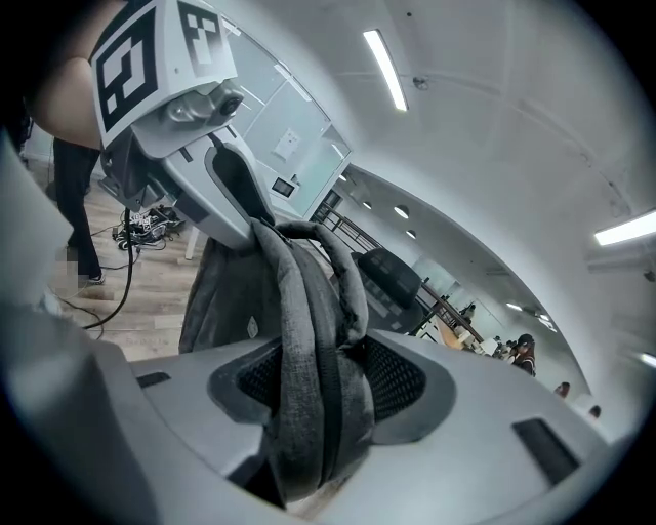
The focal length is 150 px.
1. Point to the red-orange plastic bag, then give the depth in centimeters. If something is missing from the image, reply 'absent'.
absent
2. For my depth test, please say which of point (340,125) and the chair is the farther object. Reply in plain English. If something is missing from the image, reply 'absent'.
Comparing how far point (340,125) and the chair are from the camera, the farther is point (340,125).
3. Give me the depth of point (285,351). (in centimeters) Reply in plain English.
The camera is separated from point (285,351) by 8.3 cm.
